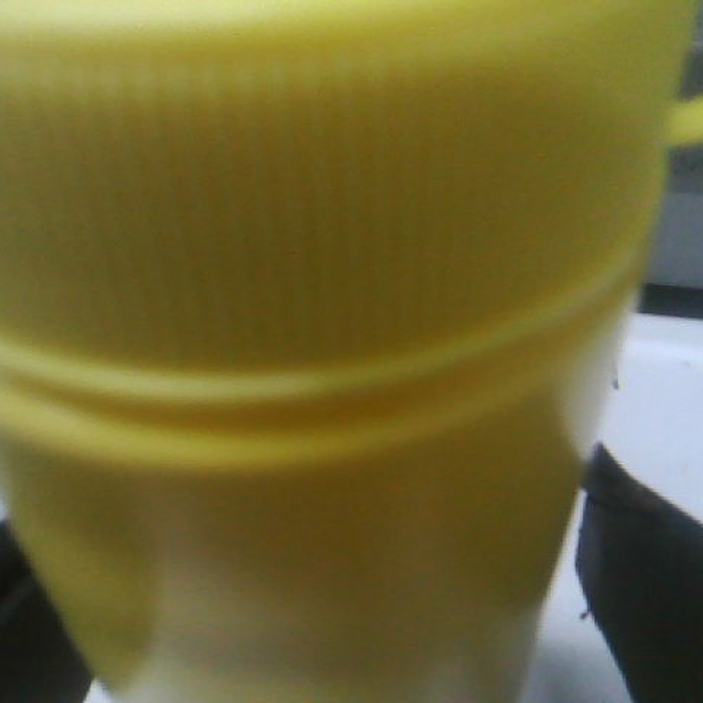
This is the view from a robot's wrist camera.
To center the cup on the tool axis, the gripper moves 15 millimetres left and 28 millimetres up.
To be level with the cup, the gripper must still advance 47 millimetres.
